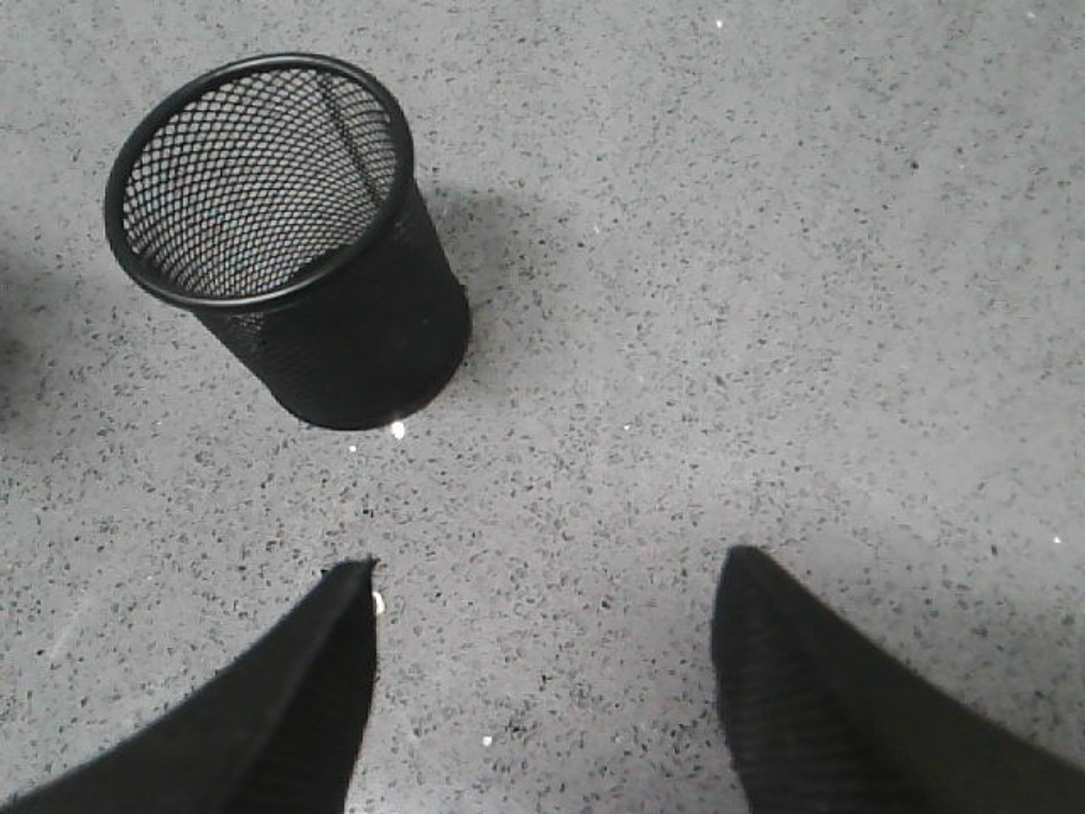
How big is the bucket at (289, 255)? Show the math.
Real size ≈ 12.6 cm
Opposite edges: (162, 102), (464, 356)
Size in pixels = sqrt((464 - 162)^2 + (356 - 102)^2) = 395 px
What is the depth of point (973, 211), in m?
0.31
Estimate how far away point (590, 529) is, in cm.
28.0
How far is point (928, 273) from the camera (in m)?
0.30
